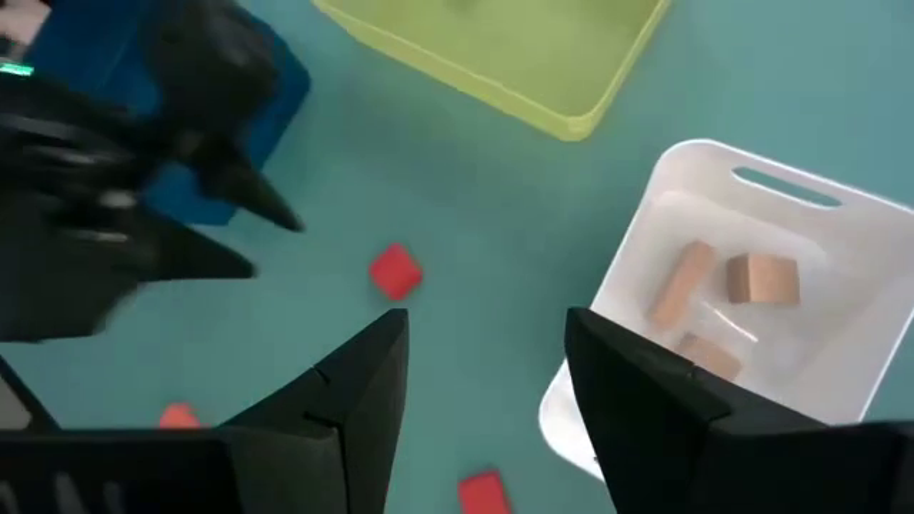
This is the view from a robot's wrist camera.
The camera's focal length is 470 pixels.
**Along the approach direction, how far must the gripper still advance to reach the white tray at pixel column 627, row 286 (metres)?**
~0.210 m.

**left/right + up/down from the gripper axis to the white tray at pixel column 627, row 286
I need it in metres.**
0.114 m right, then 0.082 m down.

